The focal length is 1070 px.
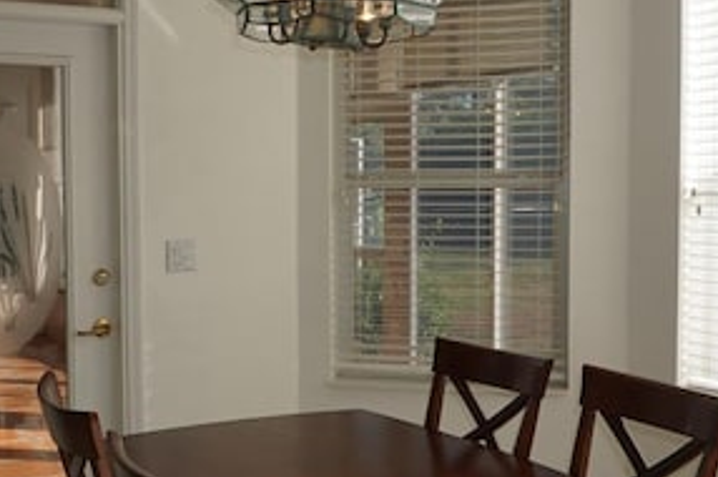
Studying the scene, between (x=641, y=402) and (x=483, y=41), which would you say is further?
(x=483, y=41)

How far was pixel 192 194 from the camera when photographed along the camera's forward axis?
3988mm

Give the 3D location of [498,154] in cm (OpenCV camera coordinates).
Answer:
(52, -32, 407)

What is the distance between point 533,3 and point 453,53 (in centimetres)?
34

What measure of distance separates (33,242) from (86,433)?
1.85 m

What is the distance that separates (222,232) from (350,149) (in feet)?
1.97

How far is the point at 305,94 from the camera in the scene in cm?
419

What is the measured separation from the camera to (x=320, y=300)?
419cm

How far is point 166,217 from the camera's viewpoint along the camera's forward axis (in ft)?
12.9

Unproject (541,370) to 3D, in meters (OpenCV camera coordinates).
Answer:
(0.45, 0.33, 2.70)

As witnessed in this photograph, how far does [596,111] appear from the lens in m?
3.95

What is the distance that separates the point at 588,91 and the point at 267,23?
2013 millimetres

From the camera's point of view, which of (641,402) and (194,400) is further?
(194,400)

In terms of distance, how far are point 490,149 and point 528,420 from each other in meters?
1.61

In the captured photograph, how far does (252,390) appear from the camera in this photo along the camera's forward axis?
414 cm

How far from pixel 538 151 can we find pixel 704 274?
0.74 metres

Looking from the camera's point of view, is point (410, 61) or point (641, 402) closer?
point (641, 402)

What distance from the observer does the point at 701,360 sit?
149 inches

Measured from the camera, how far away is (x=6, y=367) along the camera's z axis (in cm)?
375

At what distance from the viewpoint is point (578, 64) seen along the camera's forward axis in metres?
3.93

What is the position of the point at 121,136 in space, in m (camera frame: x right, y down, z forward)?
(-0.86, -0.37, 3.84)
